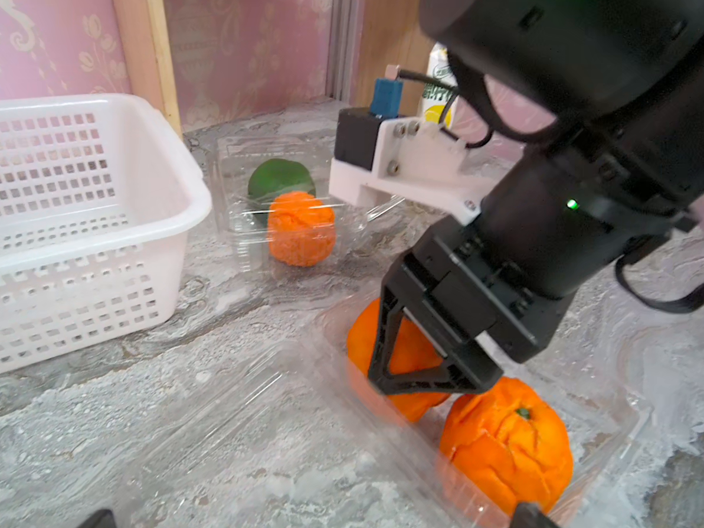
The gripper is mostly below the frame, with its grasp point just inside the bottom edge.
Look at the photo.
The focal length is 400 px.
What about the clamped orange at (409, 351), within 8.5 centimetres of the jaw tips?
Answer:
no
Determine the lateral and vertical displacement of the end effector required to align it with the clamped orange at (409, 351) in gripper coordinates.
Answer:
right by 5.1 centimetres, down by 3.3 centimetres
